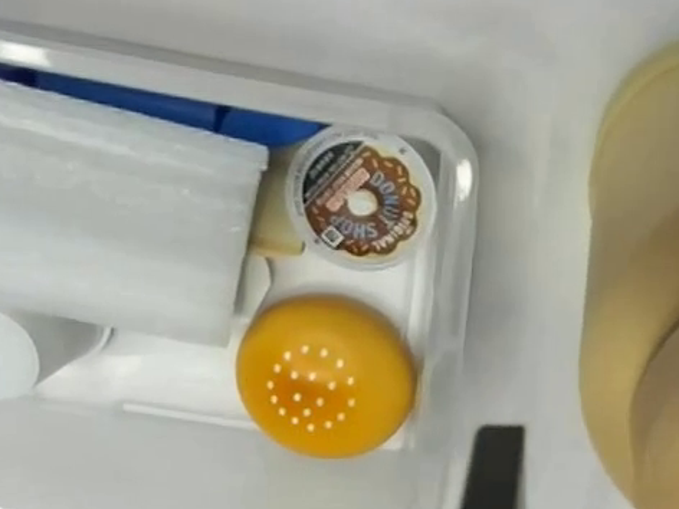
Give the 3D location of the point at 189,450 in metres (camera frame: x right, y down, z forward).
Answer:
(-0.062, 0.084, 0.465)

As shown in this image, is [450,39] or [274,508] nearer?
[450,39]

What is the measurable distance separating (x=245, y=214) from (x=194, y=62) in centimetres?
11.1

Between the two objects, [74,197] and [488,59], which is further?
[488,59]

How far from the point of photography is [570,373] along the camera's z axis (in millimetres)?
427

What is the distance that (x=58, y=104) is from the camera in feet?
1.07

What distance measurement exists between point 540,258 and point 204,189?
0.478ft

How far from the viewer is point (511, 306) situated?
1.391 feet

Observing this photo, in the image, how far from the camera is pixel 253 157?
33.1 centimetres

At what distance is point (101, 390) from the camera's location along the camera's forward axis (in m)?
0.48

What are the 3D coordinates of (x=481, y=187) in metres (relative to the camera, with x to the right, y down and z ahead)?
(0.055, -0.026, 0.411)

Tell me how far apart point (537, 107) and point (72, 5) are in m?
0.17

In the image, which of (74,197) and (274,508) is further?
(274,508)

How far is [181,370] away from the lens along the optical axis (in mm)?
471

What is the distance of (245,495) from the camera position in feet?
1.44

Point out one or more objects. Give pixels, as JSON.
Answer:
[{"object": "clear plastic bin", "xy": [455, 269]}]

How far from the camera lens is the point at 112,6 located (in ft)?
1.39

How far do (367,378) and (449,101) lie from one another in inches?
4.41
